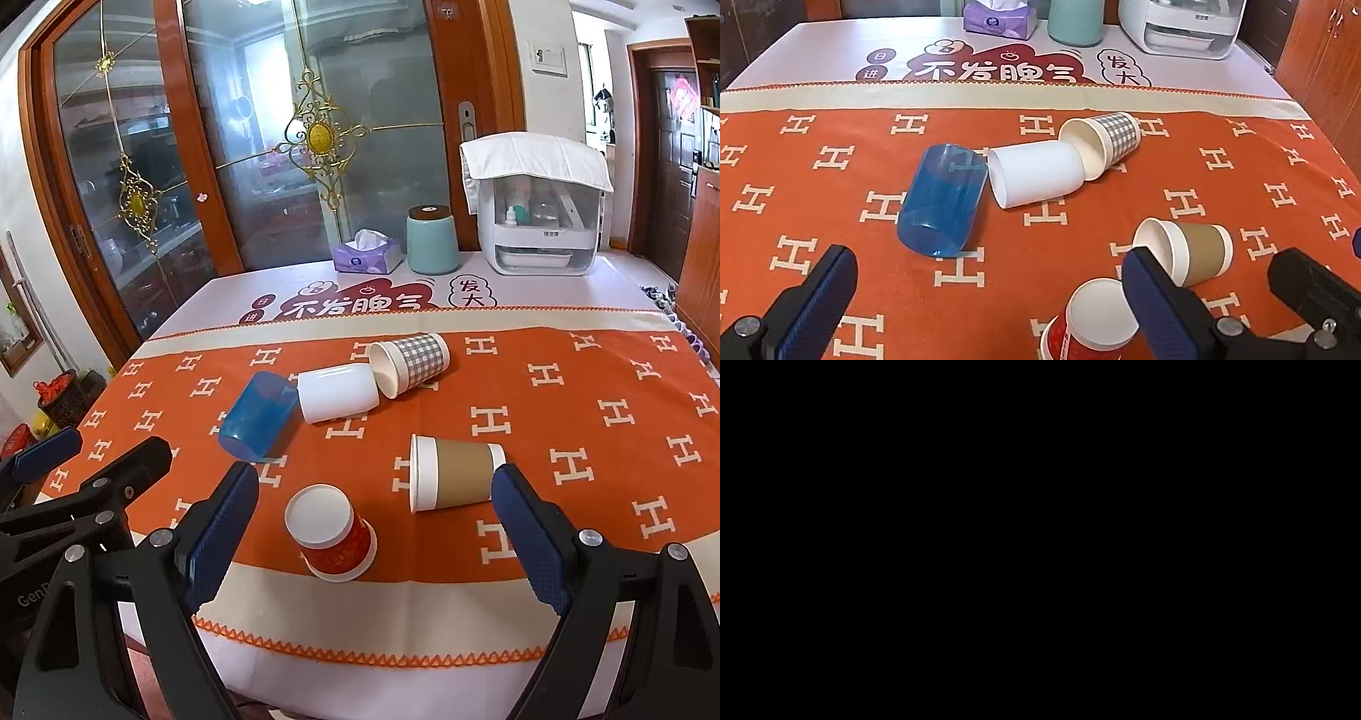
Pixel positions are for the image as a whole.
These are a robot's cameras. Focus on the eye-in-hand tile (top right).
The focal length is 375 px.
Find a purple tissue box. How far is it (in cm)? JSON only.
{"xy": [1001, 17], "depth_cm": 72.8}
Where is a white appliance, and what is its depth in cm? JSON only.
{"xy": [1183, 5], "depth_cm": 64.5}
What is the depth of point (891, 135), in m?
0.499
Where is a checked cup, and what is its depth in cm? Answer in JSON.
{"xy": [1102, 141], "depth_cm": 39.9}
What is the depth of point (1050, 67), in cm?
65.9
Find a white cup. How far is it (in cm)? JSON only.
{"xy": [1038, 174], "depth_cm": 38.4}
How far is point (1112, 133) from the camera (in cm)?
41.6
